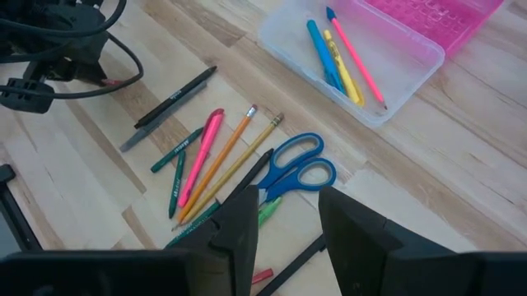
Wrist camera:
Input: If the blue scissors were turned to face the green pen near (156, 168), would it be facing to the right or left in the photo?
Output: left
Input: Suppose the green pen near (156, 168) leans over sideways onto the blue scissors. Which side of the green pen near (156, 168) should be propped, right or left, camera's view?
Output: right
